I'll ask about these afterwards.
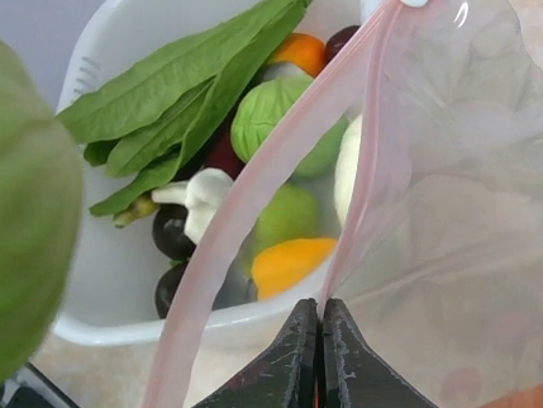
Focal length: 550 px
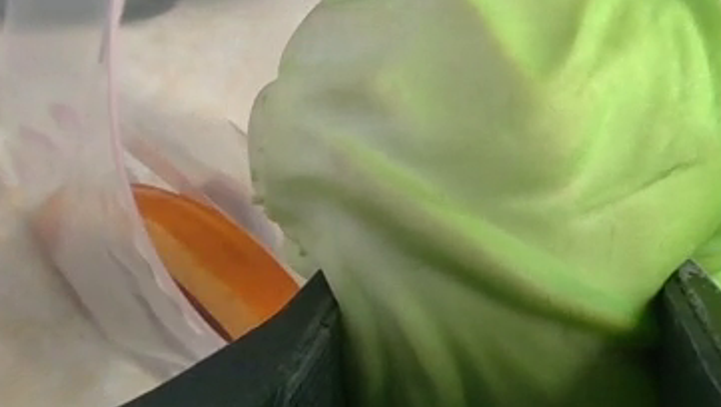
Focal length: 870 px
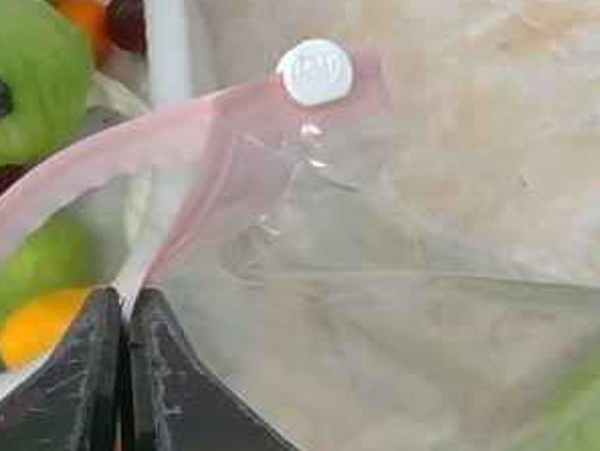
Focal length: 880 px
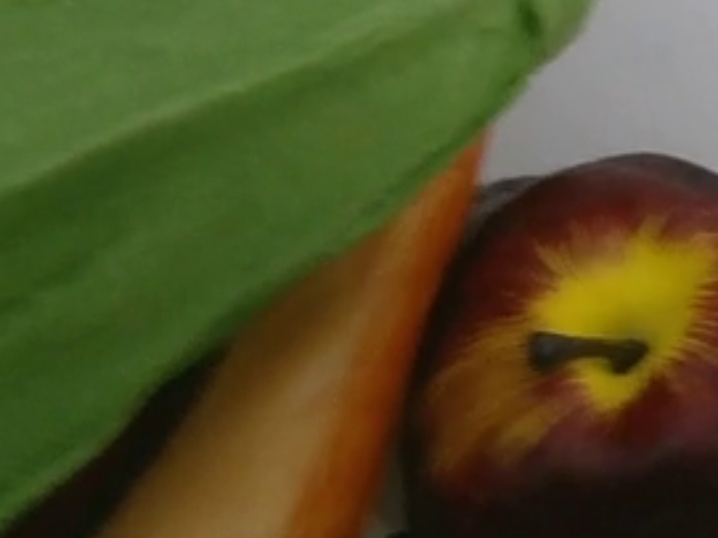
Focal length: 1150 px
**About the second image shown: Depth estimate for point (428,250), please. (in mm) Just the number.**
111

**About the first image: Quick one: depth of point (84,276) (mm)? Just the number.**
441

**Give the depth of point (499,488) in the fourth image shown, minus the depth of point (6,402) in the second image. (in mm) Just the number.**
-312

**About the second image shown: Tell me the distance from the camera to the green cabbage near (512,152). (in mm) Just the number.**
107

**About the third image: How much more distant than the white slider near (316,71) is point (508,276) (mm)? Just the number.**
233

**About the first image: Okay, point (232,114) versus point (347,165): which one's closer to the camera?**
point (347,165)

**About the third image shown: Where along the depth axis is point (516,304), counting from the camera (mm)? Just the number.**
412

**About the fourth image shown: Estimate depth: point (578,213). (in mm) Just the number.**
140

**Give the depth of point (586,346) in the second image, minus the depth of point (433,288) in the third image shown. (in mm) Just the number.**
-304

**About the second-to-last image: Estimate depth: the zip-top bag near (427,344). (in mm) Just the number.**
394

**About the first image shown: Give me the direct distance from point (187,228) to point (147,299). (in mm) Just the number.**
74

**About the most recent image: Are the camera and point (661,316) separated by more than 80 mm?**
Yes

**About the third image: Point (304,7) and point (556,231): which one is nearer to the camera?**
point (556,231)

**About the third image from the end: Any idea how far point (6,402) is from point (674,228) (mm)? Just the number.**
395

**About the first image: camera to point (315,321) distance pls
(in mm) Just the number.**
126

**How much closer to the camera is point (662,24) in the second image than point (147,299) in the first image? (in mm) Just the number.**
366

